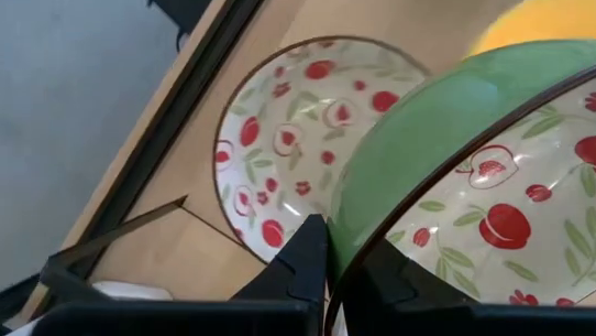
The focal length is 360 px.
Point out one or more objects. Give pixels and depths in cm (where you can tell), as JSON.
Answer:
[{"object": "mini bowl", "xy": [460, 111], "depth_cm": 7.6}, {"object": "red-patterned bowl", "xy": [295, 133]}]

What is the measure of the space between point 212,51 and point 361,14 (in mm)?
125

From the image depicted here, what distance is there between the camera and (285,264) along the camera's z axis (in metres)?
0.07

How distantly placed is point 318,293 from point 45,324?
0.04 metres

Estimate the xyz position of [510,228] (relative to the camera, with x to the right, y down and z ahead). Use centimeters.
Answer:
(8.2, 2.3, 13.6)

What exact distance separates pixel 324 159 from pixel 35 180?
4.301 feet

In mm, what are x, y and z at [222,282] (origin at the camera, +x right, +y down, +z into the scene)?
(-68, 103, 320)

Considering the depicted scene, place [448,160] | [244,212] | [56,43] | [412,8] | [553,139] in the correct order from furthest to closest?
[56,43], [412,8], [244,212], [553,139], [448,160]

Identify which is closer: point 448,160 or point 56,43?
point 448,160

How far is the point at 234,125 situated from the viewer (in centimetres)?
17.9

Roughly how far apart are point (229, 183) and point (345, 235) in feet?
0.37

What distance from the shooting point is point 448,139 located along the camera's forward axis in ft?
0.24

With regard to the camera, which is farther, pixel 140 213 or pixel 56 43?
pixel 56 43

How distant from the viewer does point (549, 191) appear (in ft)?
0.43

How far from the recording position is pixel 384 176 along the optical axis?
80mm

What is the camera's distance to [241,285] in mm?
318

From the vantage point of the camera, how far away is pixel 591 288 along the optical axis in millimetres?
130

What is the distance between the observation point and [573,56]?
0.235 feet
